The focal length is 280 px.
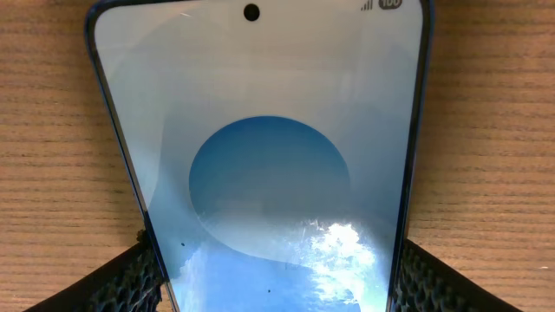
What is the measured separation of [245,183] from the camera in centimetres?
7.9

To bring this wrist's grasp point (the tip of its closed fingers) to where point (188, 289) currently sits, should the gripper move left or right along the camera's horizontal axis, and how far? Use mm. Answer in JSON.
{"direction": "left", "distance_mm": 30}

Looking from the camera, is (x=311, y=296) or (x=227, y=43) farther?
(x=311, y=296)

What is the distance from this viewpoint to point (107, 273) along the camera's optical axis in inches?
2.76

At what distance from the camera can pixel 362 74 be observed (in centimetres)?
6.7

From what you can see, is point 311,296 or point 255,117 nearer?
point 255,117

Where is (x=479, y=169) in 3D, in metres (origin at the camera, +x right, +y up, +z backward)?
(0.059, -0.004, -0.083)

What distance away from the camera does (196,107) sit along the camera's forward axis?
71 millimetres

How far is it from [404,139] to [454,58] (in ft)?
0.077

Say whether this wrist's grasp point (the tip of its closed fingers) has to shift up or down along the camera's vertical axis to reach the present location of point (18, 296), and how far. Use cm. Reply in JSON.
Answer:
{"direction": "down", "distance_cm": 2.0}

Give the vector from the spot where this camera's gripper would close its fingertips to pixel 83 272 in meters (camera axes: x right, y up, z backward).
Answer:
(-0.070, -0.009, -0.006)

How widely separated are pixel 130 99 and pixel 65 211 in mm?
49

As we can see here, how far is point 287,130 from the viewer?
7.3 centimetres

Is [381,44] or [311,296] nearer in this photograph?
[381,44]

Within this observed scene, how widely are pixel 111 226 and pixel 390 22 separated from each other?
0.101m

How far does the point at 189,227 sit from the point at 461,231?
0.088m

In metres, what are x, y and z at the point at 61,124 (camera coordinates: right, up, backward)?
(-0.061, 0.009, -0.078)

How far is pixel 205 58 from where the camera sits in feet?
0.219

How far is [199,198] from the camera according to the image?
0.082 metres

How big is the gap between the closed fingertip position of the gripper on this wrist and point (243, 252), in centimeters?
1.3

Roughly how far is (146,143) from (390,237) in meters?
0.076

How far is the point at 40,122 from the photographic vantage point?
0.257 feet

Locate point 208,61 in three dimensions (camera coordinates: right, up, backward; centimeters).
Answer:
(-1.7, 2.3, -6.7)

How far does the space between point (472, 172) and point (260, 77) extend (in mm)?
68

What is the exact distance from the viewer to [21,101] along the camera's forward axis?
0.249 ft
